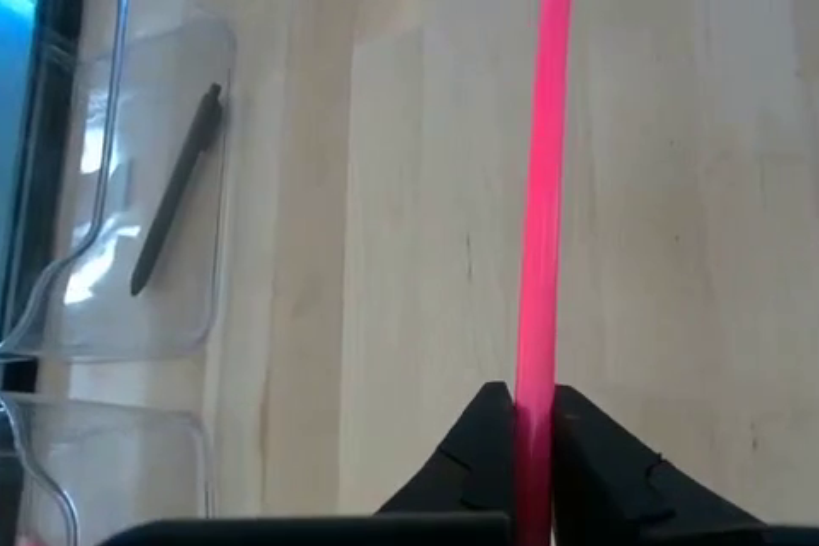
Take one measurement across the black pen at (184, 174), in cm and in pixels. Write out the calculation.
True span: about 14.7 cm
Edge pixels: (136, 294), (220, 87)
Span in the image = sqrt((220 - 136)^2 + (294 - 87)^2) = 223 px
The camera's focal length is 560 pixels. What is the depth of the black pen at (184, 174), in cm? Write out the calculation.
Distance from the camera = focal length * true span / span in the image = 560 * 14.7 / 223 = 36.9 cm
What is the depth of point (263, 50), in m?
0.361
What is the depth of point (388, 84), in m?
0.325
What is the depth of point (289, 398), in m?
0.312
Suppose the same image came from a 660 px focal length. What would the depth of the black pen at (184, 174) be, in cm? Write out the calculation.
Distance from the camera = focal length * true span / span in the image = 660 * 14.7 / 223 = 43.5 cm
